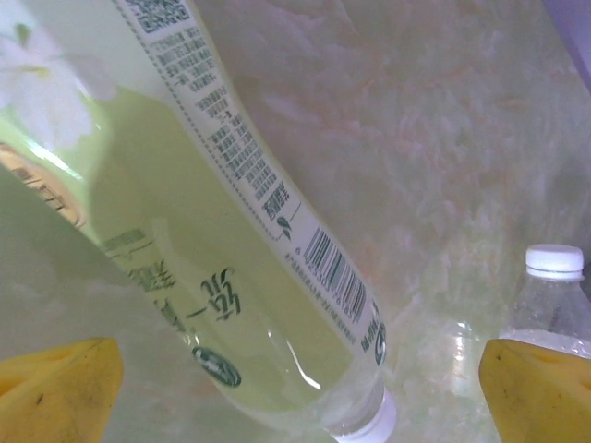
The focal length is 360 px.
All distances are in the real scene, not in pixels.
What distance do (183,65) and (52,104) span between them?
0.088 feet

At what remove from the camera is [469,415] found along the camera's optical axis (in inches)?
10.18

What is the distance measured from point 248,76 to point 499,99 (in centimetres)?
19.3

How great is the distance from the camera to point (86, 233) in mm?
88

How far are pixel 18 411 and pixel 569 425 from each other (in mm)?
97

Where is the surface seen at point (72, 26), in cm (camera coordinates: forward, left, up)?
(6.4, 4.0, 3.5)

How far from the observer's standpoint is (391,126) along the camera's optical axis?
19.8cm

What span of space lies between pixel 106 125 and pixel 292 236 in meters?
0.05

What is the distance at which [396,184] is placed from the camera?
20.3cm

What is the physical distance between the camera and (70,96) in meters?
0.07

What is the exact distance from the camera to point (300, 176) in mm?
168

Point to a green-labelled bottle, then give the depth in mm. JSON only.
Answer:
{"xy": [232, 276], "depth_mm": 90}

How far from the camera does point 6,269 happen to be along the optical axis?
0.368 ft

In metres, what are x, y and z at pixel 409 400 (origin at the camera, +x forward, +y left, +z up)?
(0.221, -0.070, -0.110)

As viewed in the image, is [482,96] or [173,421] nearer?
[173,421]

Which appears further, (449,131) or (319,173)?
(449,131)

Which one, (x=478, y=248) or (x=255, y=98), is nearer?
(x=255, y=98)

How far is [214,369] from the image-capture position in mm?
100
